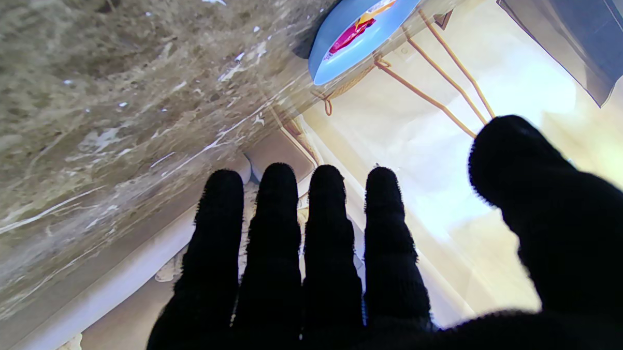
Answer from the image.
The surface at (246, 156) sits 0.531 meters from the camera.
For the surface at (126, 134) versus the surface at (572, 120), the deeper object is the surface at (572, 120).
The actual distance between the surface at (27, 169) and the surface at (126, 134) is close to 0.054 meters.
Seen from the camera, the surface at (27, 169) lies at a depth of 0.155 meters.
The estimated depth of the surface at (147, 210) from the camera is 0.410 meters.
